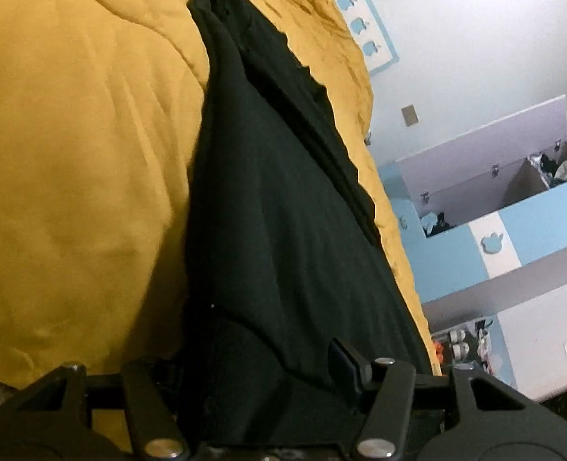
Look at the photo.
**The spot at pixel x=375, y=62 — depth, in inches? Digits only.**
82

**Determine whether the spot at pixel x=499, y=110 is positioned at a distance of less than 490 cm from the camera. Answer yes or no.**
Yes

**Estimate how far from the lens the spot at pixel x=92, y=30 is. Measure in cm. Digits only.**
12

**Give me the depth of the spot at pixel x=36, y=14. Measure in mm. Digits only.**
91

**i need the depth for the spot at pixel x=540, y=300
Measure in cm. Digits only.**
210

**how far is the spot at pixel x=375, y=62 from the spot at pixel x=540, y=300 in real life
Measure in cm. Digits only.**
198

